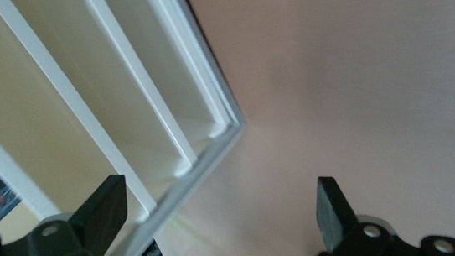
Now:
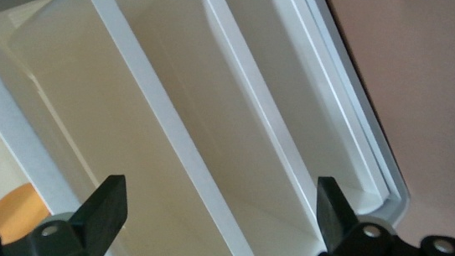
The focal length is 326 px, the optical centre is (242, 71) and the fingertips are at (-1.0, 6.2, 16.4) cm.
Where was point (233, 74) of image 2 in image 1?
[109, 45]
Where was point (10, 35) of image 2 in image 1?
out of view
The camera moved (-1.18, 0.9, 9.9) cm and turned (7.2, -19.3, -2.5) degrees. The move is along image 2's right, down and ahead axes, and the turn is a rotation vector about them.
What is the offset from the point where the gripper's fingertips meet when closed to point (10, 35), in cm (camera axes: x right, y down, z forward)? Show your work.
Match in image 1: out of view, so can't triangulate
Estimated depth ≈ 17.5 cm
Right of the camera = (x − centre x) × depth ÷ focal length = (10 − 242) × 17.5 ÷ 326 = -12.5 cm
Down from the camera = (y − centre y) × depth ÷ focal length = (35 − 71) × 17.5 ÷ 326 = -1.9 cm
Offset = (right, down, depth) − fingertips = (-12.5, -1.9, 17.5) − (-1.0, 6.2, 16.4) = (-11.5, -8.1, 1.1) cm
Between the fingers? no
